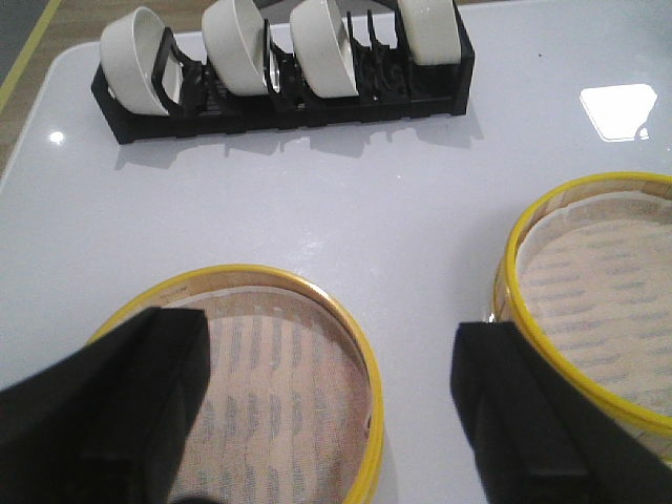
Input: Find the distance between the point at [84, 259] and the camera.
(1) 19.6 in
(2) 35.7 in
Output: 1
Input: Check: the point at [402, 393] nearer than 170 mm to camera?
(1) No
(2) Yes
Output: 1
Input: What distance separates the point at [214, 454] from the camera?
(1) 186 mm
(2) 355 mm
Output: 2
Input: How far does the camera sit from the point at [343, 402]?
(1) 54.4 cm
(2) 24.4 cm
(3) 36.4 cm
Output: 3
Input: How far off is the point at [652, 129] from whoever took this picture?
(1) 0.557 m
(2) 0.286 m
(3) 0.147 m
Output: 1
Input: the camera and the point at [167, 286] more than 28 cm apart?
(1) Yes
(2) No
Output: 1
